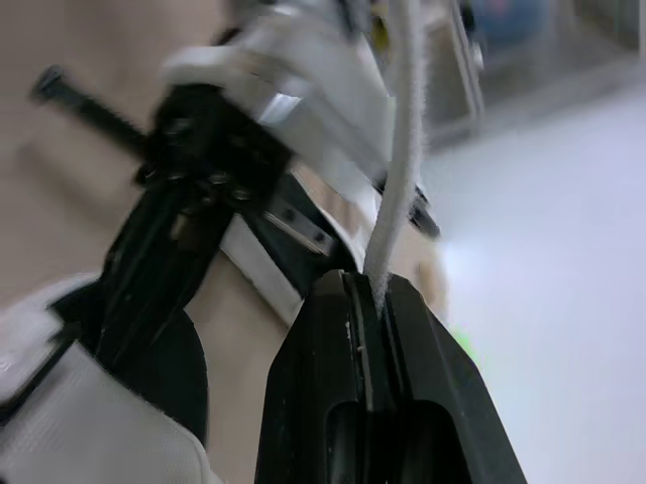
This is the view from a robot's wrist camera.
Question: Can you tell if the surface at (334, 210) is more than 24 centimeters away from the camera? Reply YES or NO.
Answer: YES

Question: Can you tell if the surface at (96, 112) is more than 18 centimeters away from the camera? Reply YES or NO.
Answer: NO

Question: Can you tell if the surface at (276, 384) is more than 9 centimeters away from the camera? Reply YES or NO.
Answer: NO

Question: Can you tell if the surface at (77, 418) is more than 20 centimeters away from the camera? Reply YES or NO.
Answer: NO

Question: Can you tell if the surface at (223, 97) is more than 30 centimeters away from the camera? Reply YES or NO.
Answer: NO

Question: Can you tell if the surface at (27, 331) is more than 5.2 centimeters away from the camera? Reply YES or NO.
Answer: YES

